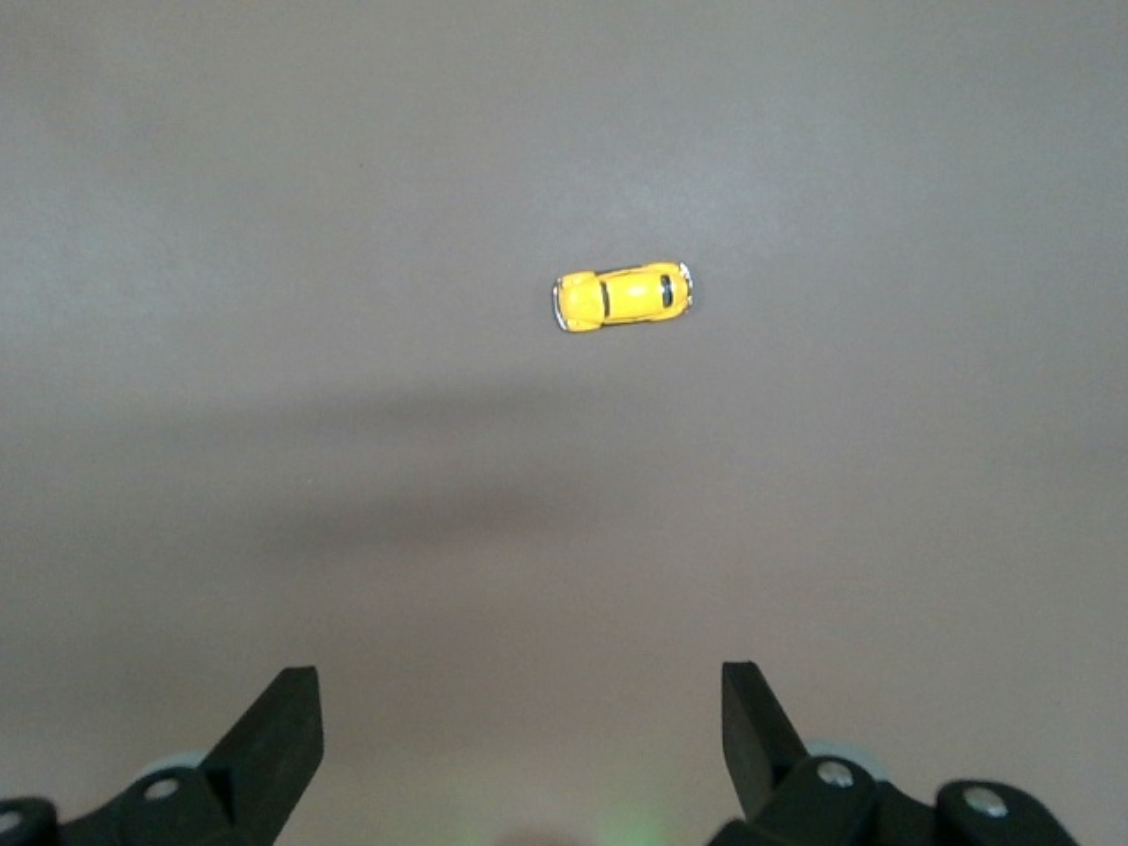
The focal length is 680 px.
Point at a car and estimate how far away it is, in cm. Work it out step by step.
Location: (593, 300)
Opposite edges: (553, 305), (691, 286)
Apparent span = √((691 - 553)² + (305 - 286)²) = 139 px
Physical span ≈ 11.3 cm
Distance from the camera = focal length · physical span / apparent span = 680 · 11.3 / 139 = 55.3 cm
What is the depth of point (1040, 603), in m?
0.623
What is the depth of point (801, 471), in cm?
60.4
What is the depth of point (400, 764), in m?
0.669
